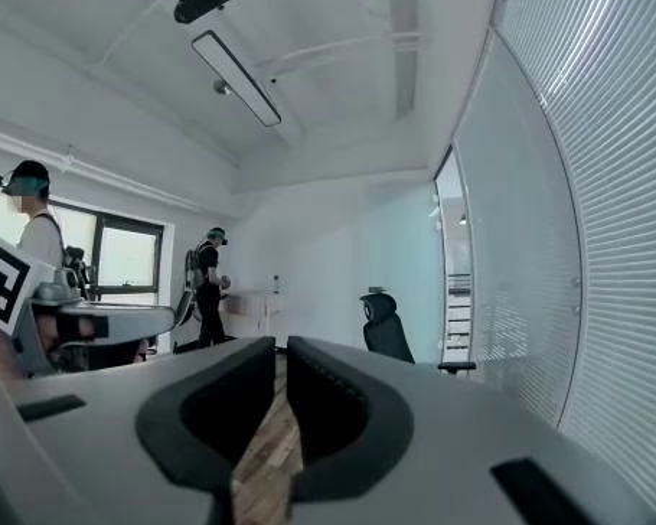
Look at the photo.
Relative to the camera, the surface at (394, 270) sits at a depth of 2736 mm.
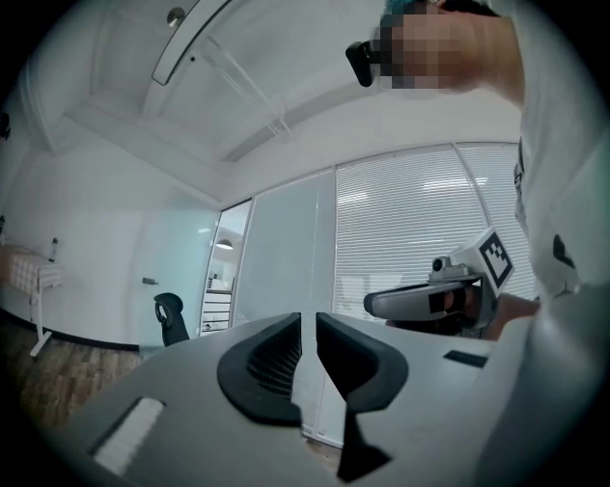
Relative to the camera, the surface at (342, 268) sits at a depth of 1016 mm.
